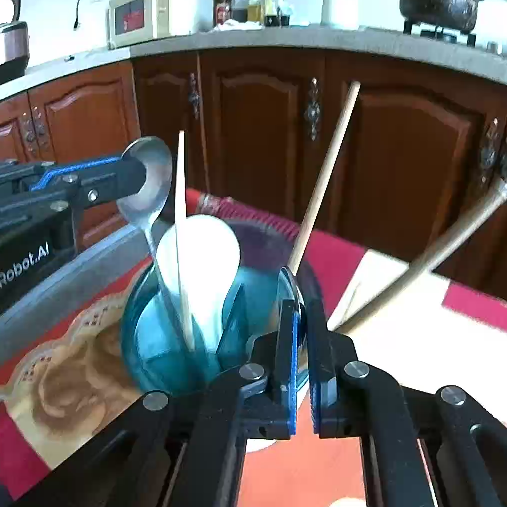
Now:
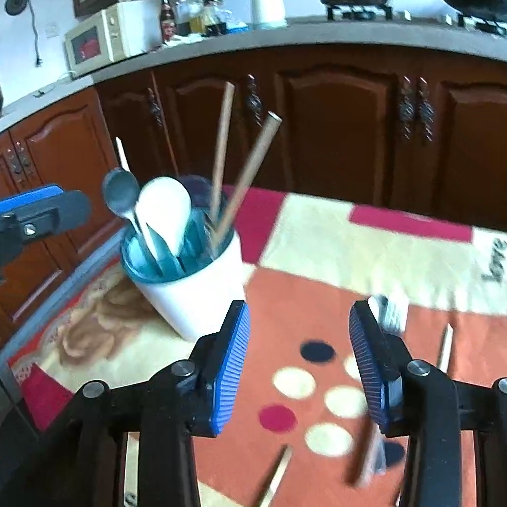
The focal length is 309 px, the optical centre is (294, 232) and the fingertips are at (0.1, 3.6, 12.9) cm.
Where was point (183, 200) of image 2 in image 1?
[232, 256]
